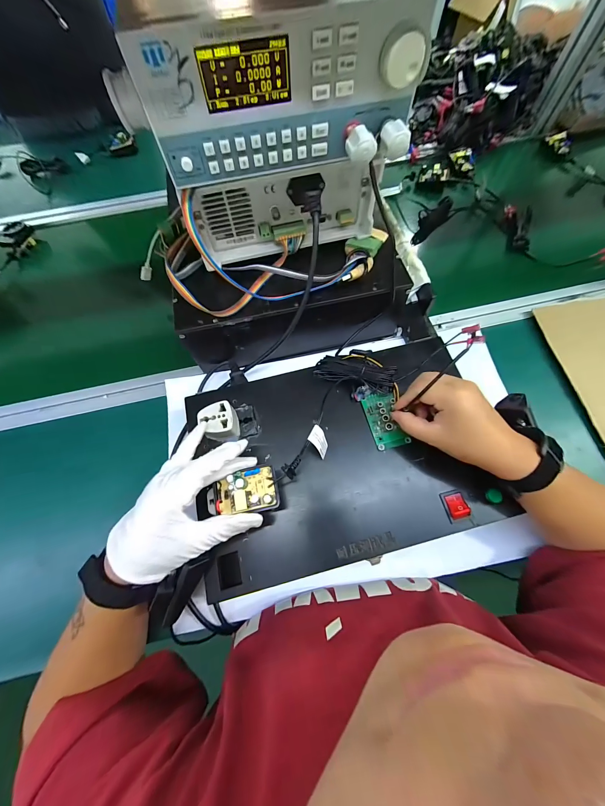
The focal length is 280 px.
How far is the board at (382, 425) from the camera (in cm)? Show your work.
Edge pixels: (372, 393), (393, 448)
Physical span ≈ 7.0 cm
Span in the image = √((393 - 372)² + (448 - 393)²) = 59 px
Distance from the camera = focal length × physical span / span in the image = 280 × 7.0 / 59 = 33.2 cm
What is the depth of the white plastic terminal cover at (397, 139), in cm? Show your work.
Edge pixels: (394, 119), (394, 160)
Physical span ≈ 3.5 cm
Span in the image = 160 - 119 = 41 px
Distance from the camera = focal length × physical span / span in the image = 280 × 3.5 / 41 = 23.9 cm
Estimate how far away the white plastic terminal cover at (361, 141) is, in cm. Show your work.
Edge pixels: (361, 124), (361, 164)
Physical span ≈ 3.4 cm
Span in the image = 164 - 124 = 40 px
Distance from the camera = focal length × physical span / span in the image = 280 × 3.4 / 40 = 23.8 cm
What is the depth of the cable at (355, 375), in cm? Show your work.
Edge pixels: (316, 363), (394, 385)
Physical span ≈ 9.7 cm
Span in the image = √((394 - 316)² + (385 - 363)²) = 81 px
Distance from the camera = focal length × physical span / span in the image = 280 × 9.7 / 81 = 33.5 cm
